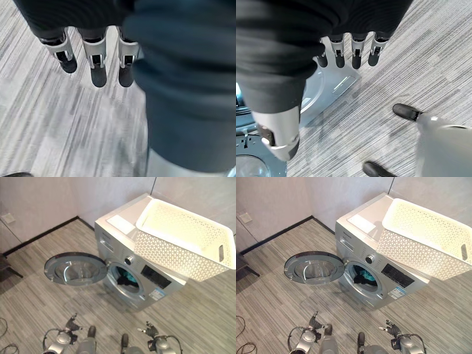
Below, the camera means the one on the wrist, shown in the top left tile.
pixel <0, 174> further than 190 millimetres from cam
yes
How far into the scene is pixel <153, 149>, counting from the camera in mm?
about 82 millimetres
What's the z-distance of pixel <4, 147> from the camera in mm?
about 491 millimetres
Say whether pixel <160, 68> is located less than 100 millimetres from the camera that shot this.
yes
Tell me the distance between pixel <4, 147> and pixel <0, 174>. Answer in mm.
about 66 millimetres
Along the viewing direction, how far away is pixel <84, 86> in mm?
about 681 millimetres
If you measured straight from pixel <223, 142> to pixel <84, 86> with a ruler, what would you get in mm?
about 633 millimetres
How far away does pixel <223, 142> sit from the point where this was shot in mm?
about 66 millimetres
